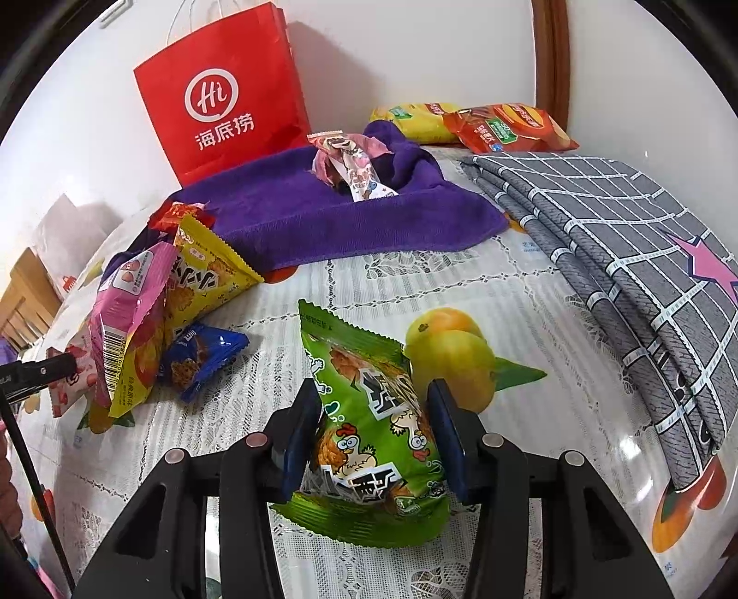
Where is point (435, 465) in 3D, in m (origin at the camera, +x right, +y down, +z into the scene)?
(0.018, 0.048, 0.078)

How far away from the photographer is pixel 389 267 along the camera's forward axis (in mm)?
184

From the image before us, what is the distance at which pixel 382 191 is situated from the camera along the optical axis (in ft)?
0.651

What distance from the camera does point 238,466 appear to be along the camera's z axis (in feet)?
0.200

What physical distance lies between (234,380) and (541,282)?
0.634 feet

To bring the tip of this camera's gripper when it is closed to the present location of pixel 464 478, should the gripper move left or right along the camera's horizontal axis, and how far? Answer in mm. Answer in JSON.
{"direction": "right", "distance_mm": 23}

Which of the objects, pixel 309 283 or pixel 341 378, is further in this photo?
pixel 309 283

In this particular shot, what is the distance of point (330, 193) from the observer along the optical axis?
0.860 feet

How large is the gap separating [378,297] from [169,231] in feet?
0.776

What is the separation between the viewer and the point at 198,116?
269 millimetres

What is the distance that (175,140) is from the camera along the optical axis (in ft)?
0.936

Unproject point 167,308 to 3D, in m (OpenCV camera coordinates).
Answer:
(-0.132, -0.002, 0.145)

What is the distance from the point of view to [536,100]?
392mm

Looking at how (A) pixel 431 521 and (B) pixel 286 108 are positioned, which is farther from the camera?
(B) pixel 286 108

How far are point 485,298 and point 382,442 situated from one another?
108 mm

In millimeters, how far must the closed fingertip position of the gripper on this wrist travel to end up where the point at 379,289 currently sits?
67

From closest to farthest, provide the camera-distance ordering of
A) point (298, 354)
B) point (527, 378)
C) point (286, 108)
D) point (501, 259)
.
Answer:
point (527, 378) < point (298, 354) < point (501, 259) < point (286, 108)

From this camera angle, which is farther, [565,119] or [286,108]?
[565,119]

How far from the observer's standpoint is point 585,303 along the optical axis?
139 millimetres

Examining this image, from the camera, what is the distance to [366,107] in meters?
0.406

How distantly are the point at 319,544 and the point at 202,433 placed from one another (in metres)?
0.083

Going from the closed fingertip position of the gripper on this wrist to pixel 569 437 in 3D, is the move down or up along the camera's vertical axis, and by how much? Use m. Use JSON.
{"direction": "down", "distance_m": 0.019}

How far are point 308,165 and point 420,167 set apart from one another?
16.9 centimetres

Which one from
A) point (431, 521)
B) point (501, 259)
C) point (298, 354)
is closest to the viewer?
point (431, 521)

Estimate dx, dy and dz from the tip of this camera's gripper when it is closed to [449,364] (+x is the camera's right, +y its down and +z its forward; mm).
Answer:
(34, -12, 2)

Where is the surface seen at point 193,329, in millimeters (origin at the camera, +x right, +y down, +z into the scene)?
(-115, 11, 152)

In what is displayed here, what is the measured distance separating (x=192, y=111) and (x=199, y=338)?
0.355 metres
